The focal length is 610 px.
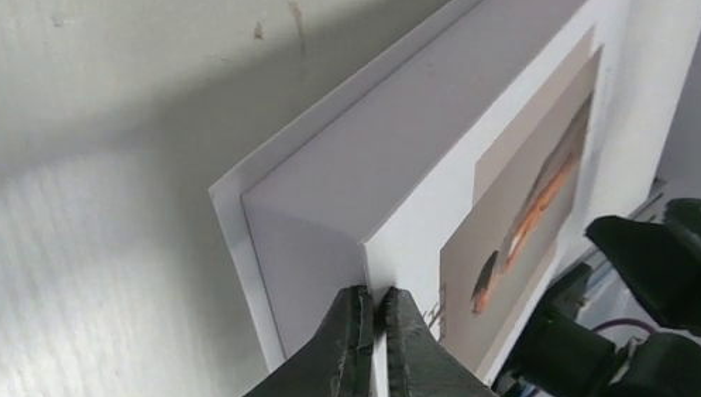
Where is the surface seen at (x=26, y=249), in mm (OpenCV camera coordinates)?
(-82, 13, 157)

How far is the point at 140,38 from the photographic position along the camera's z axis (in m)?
0.160

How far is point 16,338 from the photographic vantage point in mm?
163

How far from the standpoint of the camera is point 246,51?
0.610 ft

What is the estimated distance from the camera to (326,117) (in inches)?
7.10

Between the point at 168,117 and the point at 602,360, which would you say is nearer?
the point at 168,117

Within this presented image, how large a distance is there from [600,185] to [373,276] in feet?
1.314

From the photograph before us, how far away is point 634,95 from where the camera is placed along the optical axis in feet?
1.541

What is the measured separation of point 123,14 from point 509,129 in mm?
116

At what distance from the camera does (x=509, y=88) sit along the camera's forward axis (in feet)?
0.604

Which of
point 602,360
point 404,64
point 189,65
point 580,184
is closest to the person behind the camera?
point 189,65

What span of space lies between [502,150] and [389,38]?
6.9 cm

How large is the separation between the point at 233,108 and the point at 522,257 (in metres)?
0.136

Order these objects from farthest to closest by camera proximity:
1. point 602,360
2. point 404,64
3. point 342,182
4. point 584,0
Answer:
point 602,360 → point 584,0 → point 404,64 → point 342,182

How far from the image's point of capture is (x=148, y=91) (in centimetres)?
16.7

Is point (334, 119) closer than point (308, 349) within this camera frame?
No

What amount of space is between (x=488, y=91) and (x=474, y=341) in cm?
9.3

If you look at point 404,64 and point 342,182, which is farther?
point 404,64

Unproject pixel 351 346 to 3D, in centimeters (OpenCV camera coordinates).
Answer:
(0.0, 2.5, 10.1)

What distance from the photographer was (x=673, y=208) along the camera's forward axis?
0.923 ft

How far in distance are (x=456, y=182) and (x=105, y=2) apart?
9.9 cm

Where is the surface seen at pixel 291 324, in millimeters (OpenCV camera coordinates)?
(-16, 35, 168)

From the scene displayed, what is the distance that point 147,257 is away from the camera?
18.6 cm
